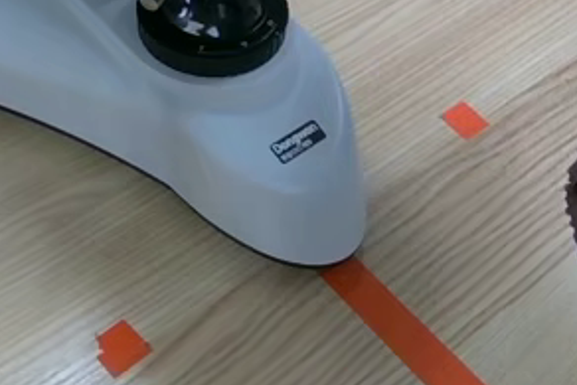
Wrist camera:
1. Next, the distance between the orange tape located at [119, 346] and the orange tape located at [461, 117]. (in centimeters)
About 21.3cm.
